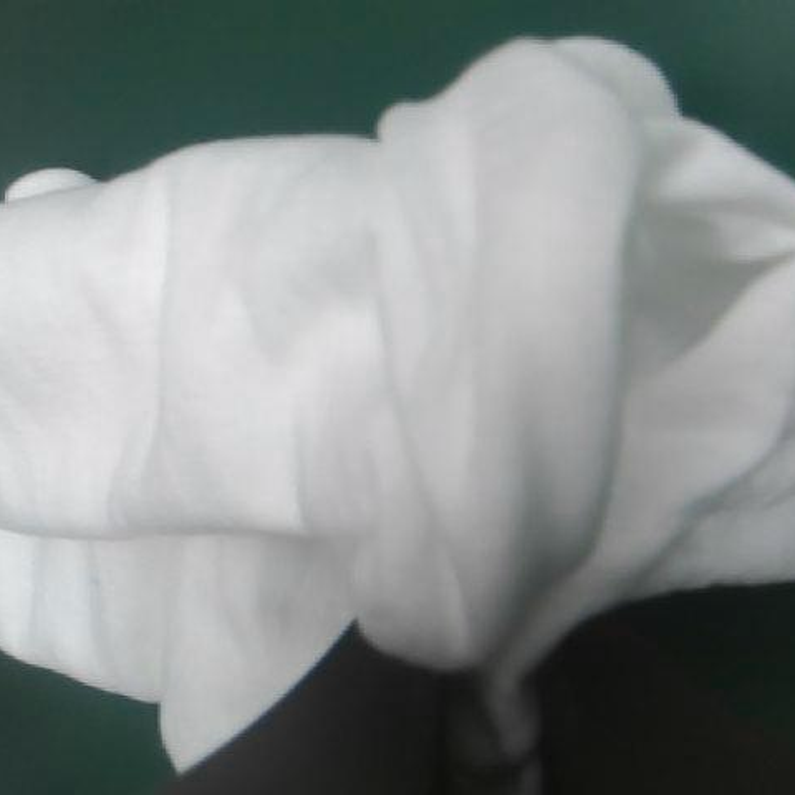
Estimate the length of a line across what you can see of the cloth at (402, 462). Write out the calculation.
Physical span ≈ 7.2 cm
Endpoints: (313, 136), (459, 666)
Span in pixels = √((459 − 313)² + (666 − 136)²) = 550 px
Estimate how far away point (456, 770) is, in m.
0.093
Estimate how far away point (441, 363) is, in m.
0.092
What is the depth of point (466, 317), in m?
0.091
